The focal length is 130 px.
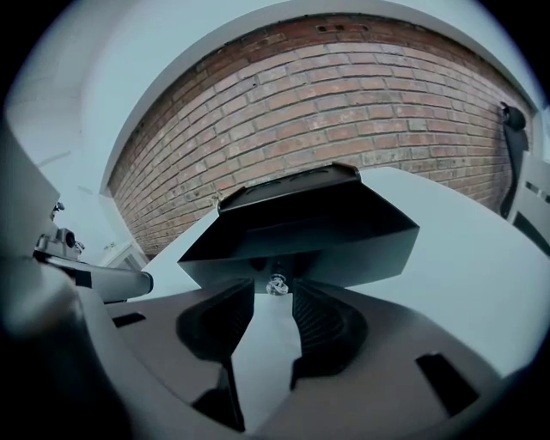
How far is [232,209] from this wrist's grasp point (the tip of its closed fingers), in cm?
15.0

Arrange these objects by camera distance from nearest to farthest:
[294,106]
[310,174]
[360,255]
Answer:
[360,255] → [310,174] → [294,106]

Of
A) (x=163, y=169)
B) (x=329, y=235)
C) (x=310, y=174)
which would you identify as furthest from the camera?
(x=163, y=169)

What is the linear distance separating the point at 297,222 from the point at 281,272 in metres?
0.113

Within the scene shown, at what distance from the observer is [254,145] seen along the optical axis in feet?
1.555

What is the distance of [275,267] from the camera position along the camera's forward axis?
112 millimetres

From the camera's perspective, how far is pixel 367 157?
410mm

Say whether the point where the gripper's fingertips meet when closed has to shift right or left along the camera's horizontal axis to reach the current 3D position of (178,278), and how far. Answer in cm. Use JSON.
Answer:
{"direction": "left", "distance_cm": 18.1}

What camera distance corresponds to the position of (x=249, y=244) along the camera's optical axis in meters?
0.199

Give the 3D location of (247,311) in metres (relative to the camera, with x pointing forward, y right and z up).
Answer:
(0.083, -0.022, -0.070)

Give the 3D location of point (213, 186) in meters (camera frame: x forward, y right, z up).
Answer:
(0.592, -0.309, 0.152)

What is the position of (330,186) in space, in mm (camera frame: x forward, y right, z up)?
(180, 80, 47)

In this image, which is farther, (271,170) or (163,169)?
(163,169)

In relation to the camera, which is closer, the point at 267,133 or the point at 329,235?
the point at 329,235

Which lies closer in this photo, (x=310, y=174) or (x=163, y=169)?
(x=310, y=174)

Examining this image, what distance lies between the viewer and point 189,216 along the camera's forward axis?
2.356 ft

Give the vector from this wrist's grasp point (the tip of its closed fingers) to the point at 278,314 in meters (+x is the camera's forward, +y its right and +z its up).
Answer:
(0.006, 0.009, -0.044)

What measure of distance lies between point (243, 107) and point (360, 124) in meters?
0.445

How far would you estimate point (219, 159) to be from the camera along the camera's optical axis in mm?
524

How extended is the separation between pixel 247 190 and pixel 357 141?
0.437m

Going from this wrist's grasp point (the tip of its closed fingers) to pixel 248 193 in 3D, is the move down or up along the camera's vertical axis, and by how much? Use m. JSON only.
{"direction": "up", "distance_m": 0.104}

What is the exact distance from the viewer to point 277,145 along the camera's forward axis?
46.0 centimetres

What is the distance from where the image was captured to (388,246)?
93 mm

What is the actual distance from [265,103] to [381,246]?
0.557 m

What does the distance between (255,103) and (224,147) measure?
21.9 centimetres

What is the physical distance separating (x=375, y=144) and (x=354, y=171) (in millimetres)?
398

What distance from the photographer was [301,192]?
19.2 cm
